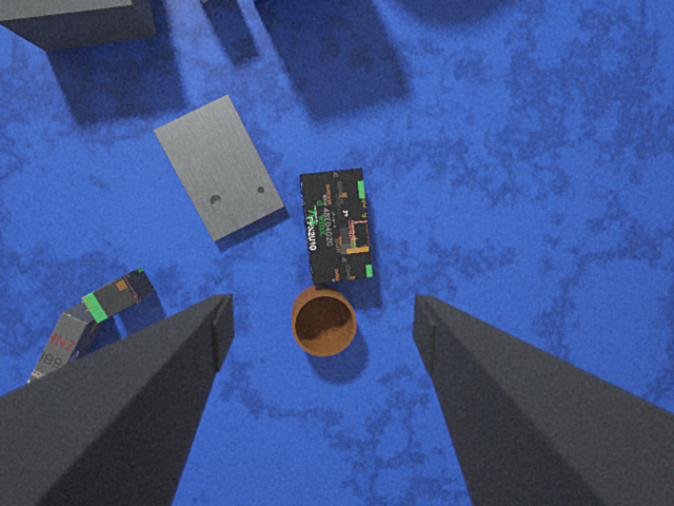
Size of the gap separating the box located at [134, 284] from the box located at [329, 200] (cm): 12.8
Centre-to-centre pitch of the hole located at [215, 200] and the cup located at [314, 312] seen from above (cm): 12.8
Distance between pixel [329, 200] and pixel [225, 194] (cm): 8.3
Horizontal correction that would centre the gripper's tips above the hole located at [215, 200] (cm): 6.5
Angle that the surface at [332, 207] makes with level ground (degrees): 0
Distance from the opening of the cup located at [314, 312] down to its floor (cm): 3.5
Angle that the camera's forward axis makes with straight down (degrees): 11
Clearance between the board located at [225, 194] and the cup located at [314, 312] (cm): 7.0
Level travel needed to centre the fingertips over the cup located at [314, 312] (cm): 7.6
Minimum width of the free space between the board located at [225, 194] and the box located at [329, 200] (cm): 1.4
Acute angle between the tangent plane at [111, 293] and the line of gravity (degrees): 90
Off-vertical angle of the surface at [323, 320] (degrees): 90
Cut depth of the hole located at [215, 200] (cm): 0.5
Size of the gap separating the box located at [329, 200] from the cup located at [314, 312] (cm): 0.7
